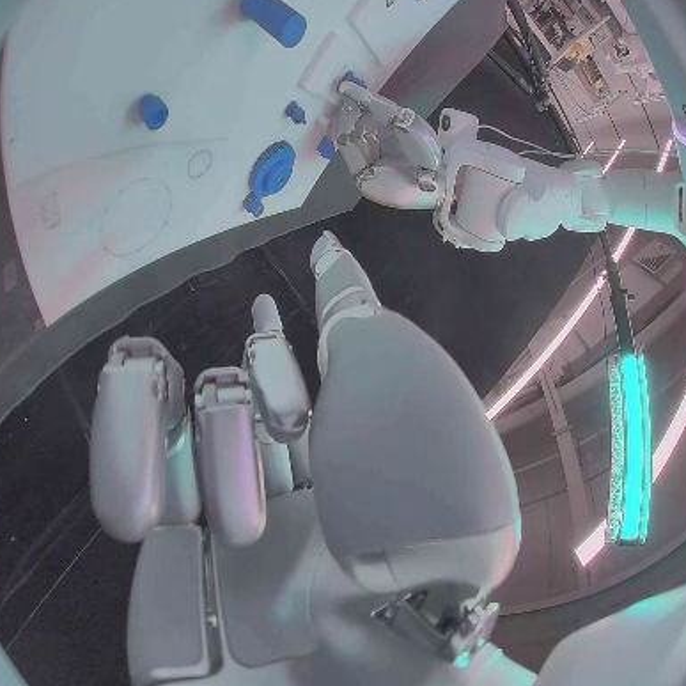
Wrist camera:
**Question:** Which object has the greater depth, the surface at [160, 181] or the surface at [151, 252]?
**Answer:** the surface at [151, 252]

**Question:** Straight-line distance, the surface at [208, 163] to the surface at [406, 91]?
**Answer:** 38.0cm

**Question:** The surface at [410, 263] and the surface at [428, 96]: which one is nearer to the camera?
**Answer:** the surface at [428, 96]

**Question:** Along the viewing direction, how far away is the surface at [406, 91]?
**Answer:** 33.8cm

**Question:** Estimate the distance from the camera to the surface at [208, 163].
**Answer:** 16.7cm

